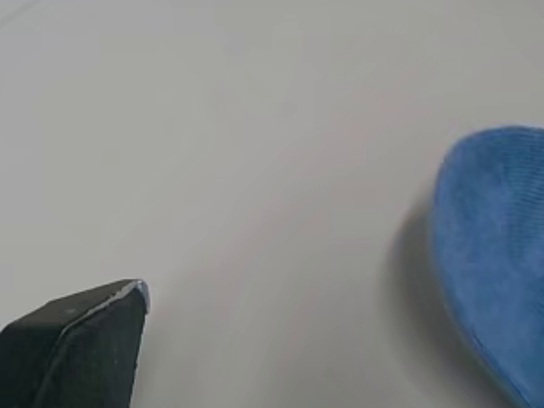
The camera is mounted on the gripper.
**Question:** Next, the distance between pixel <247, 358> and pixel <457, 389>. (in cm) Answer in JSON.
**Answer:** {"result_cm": 4.0}

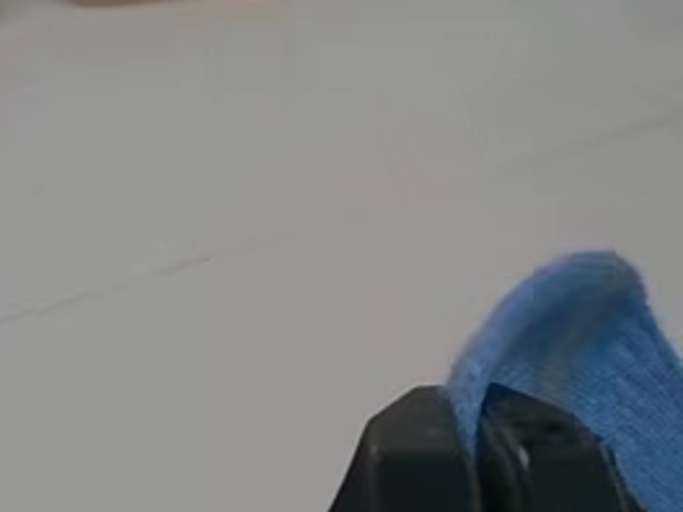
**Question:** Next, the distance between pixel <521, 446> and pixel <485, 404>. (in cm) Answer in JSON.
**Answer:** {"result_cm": 1.0}

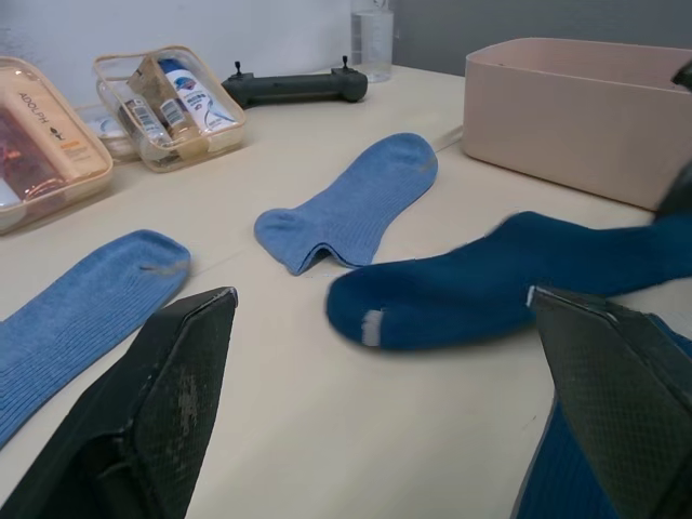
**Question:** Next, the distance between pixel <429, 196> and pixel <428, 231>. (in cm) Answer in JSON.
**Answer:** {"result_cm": 6.2}

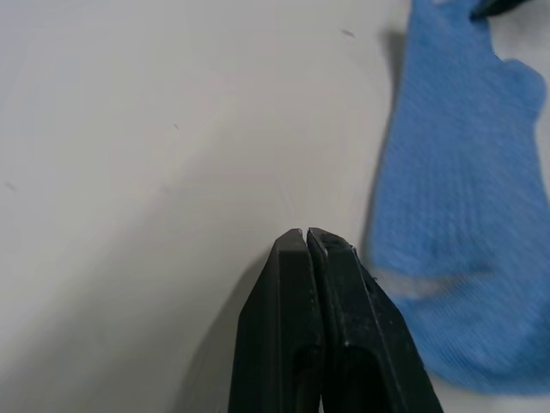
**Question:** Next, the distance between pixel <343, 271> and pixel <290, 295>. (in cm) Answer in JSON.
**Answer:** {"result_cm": 1.3}

